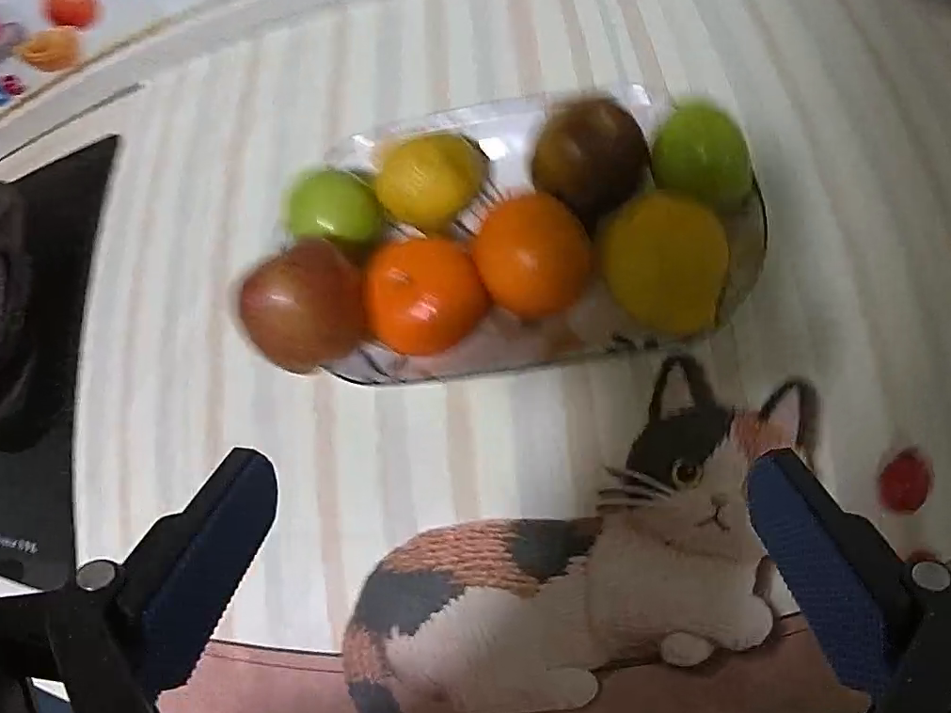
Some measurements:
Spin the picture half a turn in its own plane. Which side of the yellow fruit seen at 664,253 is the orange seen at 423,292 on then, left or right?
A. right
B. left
A.

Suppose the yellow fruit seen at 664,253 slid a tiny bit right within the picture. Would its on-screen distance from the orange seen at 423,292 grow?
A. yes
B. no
A.

